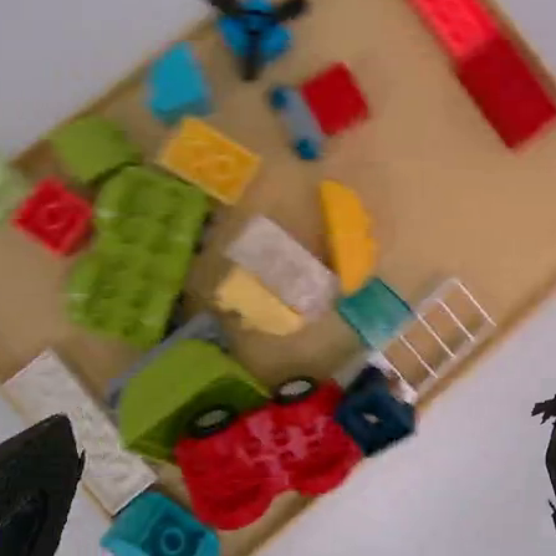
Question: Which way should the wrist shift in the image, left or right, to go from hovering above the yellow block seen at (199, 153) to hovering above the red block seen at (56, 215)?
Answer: Left.

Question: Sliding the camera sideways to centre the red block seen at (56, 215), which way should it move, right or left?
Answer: Left.

